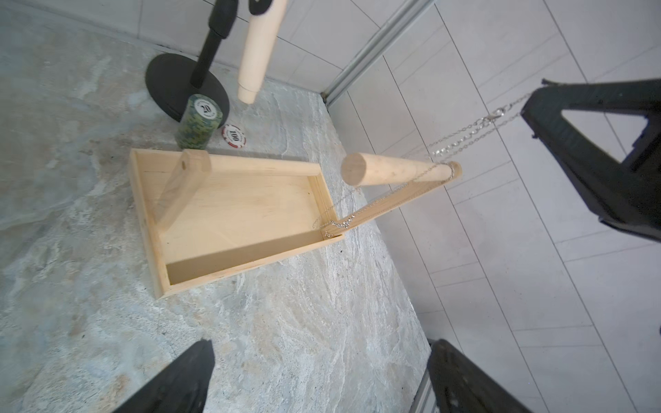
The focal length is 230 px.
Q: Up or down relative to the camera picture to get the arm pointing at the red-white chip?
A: In my own camera frame, to point at the red-white chip I have to go up.
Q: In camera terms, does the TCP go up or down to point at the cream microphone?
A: In the camera picture, the jaws need to travel toward the cream microphone by going up.
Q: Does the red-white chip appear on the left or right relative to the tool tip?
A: In this image, the red-white chip sits on the gripper's left.
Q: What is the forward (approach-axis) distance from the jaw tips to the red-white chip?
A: Along the tool axis, the red-white chip sits beyond the tool tip by 328mm.
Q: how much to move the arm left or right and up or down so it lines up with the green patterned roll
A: Centering the claw on the green patterned roll means moving it 141mm to the left and 65mm up.
